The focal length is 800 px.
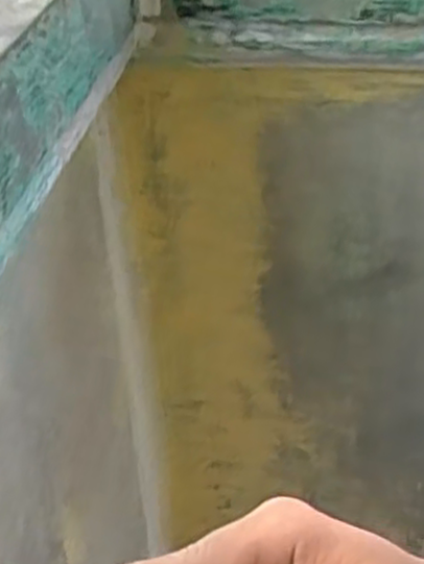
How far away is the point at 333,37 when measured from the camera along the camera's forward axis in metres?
0.66

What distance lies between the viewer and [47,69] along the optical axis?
436 millimetres

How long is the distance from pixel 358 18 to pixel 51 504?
0.45m

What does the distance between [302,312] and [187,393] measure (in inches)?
7.16

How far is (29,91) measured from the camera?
0.41 meters

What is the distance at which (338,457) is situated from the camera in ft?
3.27

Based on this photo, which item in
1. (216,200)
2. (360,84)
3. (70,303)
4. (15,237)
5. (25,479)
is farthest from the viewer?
(216,200)

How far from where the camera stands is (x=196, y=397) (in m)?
0.95

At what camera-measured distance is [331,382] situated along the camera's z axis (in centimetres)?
91.7

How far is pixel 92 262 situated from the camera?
27.61 inches

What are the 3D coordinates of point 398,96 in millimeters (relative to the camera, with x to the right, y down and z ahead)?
(169, -168, 727)

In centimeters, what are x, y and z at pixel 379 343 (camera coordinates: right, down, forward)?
(18.6, 6.9, 87.9)

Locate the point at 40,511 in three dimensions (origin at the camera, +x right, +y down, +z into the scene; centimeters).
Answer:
(-12.2, 16.5, 57.8)

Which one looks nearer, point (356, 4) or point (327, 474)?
point (356, 4)

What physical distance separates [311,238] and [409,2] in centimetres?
25.1

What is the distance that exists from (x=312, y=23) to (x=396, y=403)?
1.541ft

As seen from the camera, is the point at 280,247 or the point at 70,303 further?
the point at 280,247

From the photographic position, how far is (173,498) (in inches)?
42.21

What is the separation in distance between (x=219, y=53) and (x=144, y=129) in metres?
0.12

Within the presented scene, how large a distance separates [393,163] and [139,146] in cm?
24.4

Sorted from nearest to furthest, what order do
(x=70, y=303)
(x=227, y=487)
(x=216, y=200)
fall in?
1. (x=70, y=303)
2. (x=216, y=200)
3. (x=227, y=487)

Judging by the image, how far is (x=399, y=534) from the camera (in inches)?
41.22

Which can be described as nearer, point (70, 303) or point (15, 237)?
point (15, 237)
